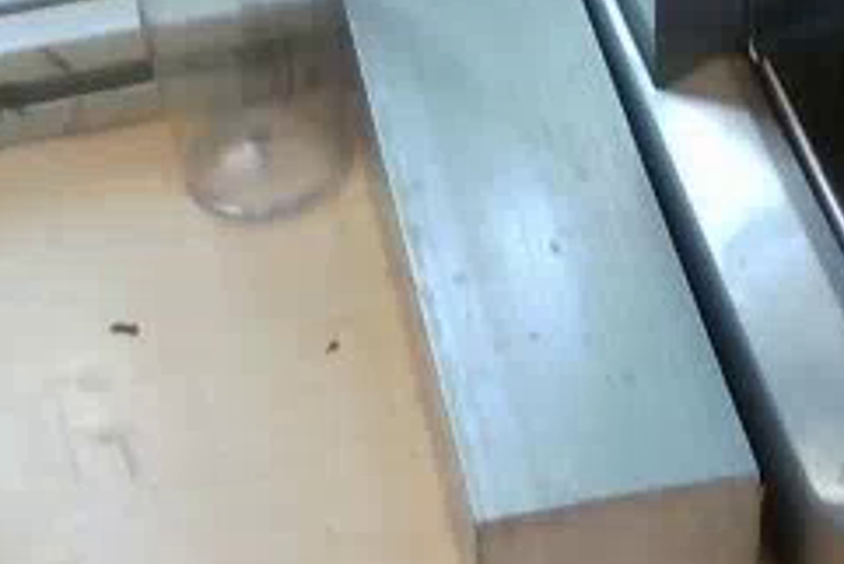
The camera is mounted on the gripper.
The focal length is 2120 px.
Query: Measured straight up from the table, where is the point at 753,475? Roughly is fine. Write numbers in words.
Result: Forty-nine millimetres.
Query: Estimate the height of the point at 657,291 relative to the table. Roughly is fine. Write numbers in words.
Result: Fifty millimetres.
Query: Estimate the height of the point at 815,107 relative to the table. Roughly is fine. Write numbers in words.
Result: Fifty-six millimetres.
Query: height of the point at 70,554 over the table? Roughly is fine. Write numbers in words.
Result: Zero millimetres.
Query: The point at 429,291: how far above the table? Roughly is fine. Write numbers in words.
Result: Fifty millimetres.
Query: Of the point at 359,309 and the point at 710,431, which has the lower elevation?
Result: The point at 359,309.
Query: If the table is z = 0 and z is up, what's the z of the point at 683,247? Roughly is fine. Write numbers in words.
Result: Forty-four millimetres.
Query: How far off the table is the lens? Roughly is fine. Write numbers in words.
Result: Three hundred thirty-eight millimetres.
